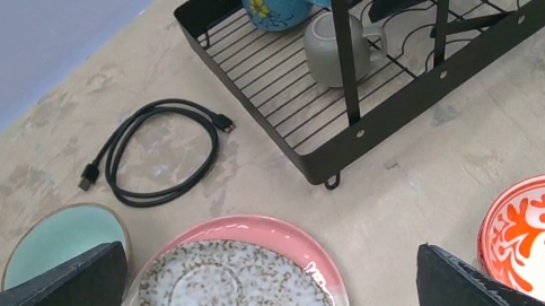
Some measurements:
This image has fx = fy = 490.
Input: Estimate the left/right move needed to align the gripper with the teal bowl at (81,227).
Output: left: 188 mm
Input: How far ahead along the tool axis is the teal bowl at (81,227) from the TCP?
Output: approximately 183 mm
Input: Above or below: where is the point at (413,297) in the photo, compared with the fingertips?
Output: below
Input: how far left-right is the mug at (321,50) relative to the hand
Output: right: 35 mm
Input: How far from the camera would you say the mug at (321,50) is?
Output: approximately 476 mm
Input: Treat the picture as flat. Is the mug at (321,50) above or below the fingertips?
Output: above
